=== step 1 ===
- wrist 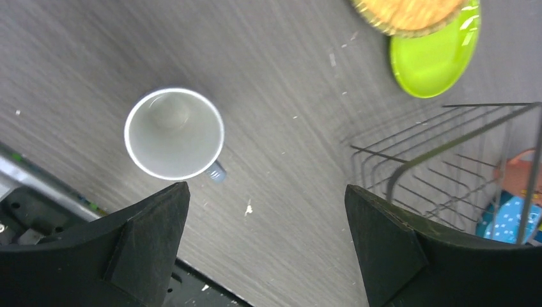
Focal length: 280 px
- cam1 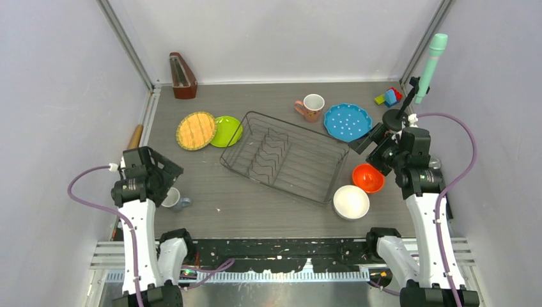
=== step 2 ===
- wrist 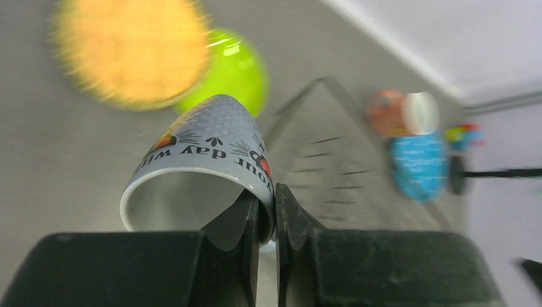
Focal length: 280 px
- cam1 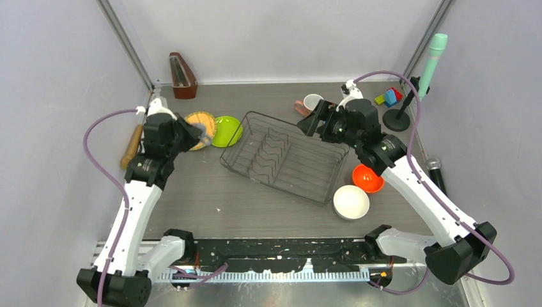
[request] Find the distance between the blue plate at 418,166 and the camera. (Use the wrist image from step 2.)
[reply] 25.2 in
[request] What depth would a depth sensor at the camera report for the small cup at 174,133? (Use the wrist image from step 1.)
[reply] 10.7 in
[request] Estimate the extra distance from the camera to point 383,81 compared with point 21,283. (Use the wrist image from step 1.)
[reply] 12.3 in
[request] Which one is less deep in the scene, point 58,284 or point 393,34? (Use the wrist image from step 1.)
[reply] point 58,284
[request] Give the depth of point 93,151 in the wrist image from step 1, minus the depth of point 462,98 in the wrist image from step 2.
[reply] -21.6 in
